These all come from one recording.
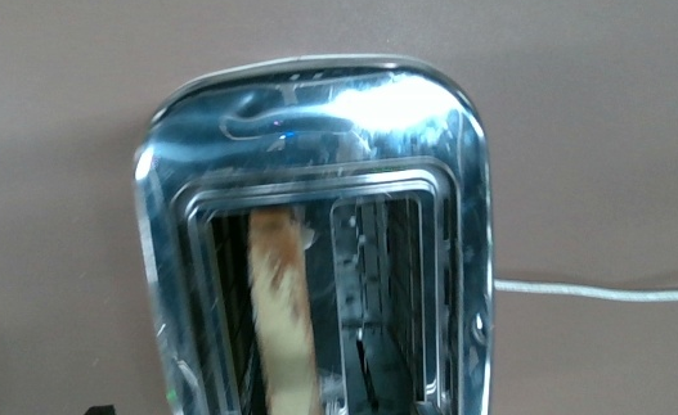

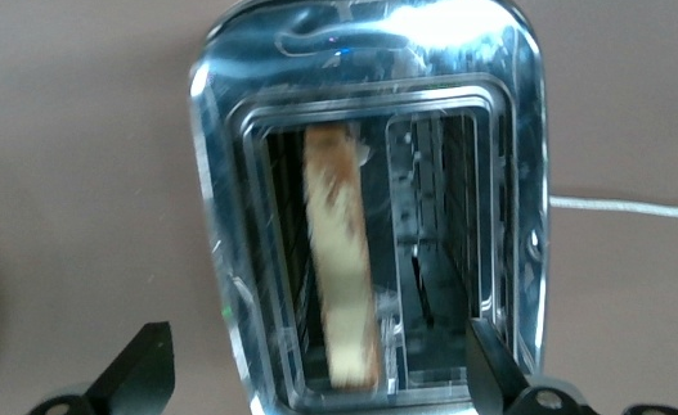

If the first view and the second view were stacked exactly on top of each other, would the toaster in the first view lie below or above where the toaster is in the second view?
below
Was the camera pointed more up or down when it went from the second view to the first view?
up
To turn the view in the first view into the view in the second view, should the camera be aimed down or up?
down
